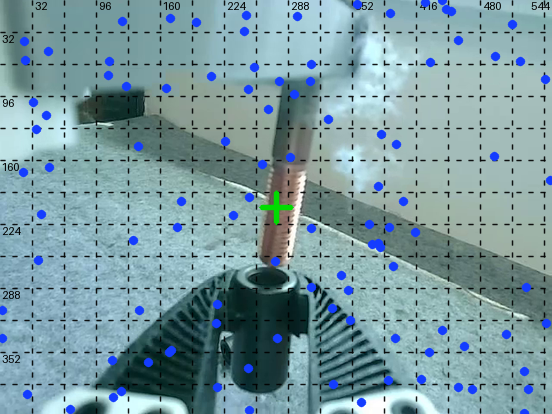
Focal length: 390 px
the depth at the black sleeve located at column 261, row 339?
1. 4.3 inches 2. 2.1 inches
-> 1
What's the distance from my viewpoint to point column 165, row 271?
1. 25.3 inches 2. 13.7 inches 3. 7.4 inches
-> 2
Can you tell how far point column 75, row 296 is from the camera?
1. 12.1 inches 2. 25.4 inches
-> 1
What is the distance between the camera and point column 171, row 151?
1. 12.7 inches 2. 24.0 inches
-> 2
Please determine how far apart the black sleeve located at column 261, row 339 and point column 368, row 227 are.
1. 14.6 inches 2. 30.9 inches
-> 1
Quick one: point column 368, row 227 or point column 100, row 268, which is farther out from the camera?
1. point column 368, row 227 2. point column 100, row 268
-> 1
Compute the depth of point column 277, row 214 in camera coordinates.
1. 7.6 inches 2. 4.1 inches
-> 2
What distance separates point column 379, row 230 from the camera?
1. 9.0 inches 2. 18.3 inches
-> 2
